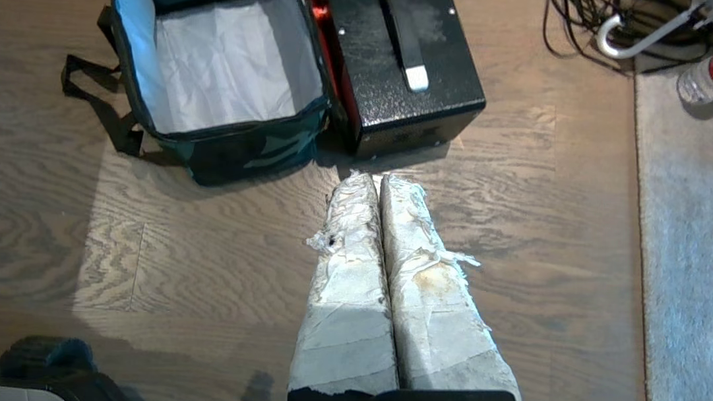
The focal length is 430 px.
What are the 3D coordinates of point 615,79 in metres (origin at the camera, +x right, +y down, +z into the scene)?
(0.426, -0.200, 0.713)

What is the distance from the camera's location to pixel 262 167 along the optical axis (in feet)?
1.964

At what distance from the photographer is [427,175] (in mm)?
653

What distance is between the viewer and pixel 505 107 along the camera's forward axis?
687 mm

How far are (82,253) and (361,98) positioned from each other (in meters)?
0.444

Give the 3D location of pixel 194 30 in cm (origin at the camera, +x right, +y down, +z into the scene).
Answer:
(-25.3, -26.5, 65.3)

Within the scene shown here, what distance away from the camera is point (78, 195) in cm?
59.1

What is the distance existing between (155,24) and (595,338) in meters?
0.807

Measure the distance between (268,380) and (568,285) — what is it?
459 millimetres

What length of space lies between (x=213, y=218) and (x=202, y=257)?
0.189ft

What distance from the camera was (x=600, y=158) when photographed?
0.682 m

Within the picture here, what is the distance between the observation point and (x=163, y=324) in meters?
0.572

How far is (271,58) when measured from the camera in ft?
2.193

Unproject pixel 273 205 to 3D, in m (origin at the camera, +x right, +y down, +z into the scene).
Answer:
(-0.123, 0.007, 0.620)

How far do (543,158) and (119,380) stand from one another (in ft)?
2.303

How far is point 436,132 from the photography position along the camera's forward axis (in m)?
0.594

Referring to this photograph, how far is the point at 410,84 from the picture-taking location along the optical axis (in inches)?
20.95

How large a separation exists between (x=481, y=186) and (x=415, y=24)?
258 mm
